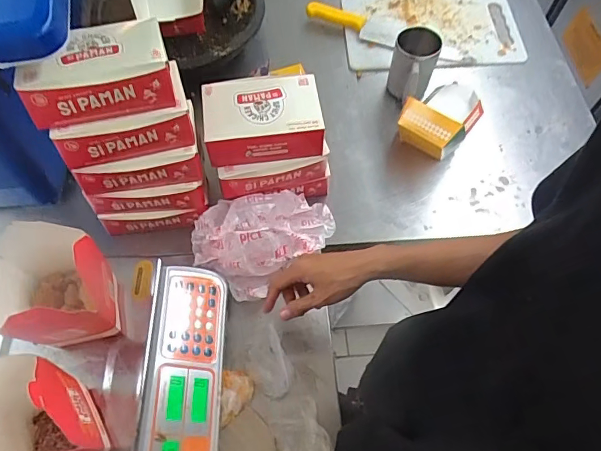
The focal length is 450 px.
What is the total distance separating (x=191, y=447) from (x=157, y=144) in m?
0.394

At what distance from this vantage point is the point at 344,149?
2.758 feet

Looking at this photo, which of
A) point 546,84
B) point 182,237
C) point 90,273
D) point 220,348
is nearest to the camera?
point 90,273

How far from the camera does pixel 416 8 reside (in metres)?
1.017

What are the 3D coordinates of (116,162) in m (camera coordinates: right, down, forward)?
(-0.246, -0.083, 0.600)

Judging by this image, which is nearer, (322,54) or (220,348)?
(220,348)

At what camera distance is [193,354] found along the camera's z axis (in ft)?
1.967

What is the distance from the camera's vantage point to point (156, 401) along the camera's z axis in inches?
21.65

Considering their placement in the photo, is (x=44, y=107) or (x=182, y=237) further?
(x=182, y=237)

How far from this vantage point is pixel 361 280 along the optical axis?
0.561 meters

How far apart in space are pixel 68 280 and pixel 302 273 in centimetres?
28.6

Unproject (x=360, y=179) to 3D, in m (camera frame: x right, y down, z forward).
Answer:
(0.106, -0.080, 0.825)

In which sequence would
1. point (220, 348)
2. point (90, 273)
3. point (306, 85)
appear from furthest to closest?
point (306, 85) → point (220, 348) → point (90, 273)

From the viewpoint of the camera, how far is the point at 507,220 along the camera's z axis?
2.583ft

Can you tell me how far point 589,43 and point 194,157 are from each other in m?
1.367

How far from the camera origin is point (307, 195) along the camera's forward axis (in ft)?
2.569

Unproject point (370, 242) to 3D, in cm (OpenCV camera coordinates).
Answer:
(11.6, 3.0, 76.5)

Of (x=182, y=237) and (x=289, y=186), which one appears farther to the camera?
(x=182, y=237)

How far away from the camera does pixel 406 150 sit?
881 millimetres

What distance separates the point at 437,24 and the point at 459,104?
0.229 metres

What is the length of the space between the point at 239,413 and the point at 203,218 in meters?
0.294

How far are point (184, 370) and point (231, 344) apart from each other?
0.109 m

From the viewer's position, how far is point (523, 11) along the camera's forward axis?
102.3 centimetres
